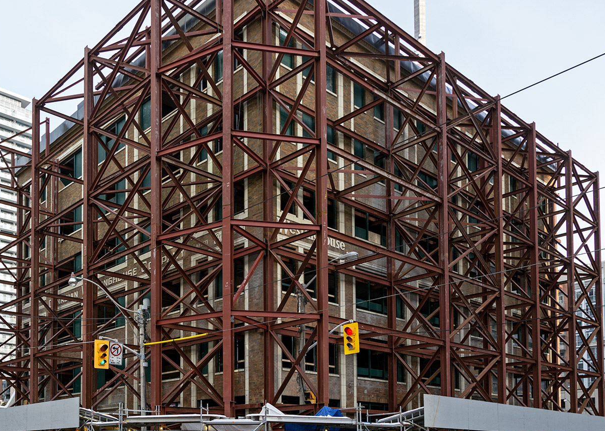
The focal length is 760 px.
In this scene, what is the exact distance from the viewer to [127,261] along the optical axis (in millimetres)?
41074

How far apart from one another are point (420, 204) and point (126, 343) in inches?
657

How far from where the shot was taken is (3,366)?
45767 mm

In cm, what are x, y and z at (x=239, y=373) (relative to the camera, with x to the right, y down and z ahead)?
(-267, 671, 3252)

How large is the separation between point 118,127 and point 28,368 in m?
15.9

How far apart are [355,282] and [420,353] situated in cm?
534

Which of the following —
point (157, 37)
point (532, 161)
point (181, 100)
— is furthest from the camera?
point (532, 161)

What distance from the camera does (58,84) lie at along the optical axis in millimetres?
41854

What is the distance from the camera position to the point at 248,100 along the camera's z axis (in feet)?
113

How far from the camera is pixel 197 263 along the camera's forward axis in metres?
35.4

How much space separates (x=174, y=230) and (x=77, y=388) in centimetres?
1588

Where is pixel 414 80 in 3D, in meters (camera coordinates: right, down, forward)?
(6.55, -7.89, 45.16)

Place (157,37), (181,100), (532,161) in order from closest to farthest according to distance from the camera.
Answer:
1. (157,37)
2. (181,100)
3. (532,161)

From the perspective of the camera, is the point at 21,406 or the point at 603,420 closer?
the point at 21,406

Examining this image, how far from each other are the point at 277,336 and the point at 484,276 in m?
15.4

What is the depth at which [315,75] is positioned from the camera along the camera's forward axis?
3094 cm

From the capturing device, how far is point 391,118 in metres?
40.2

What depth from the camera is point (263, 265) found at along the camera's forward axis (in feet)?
104

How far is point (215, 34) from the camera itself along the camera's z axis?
36675mm

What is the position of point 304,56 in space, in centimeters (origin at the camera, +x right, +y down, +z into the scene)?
(9, -646, 3105)

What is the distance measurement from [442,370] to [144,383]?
14.1m
